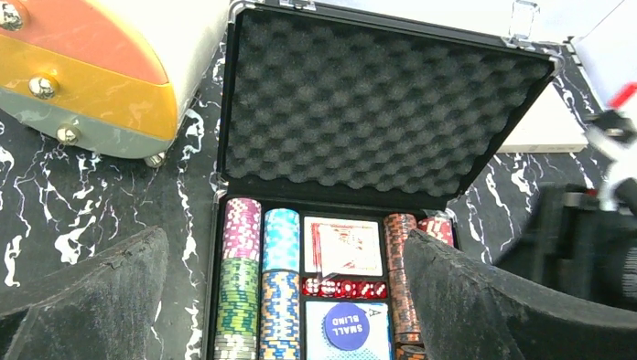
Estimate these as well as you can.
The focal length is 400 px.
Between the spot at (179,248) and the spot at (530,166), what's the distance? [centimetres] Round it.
Just about 52 cm.

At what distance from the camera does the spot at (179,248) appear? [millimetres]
Roughly 429 mm.

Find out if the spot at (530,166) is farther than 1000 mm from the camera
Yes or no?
No.

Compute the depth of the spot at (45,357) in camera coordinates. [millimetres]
Depth: 70 mm.

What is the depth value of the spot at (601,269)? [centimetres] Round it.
25 cm.

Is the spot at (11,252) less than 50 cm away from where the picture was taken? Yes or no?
Yes.

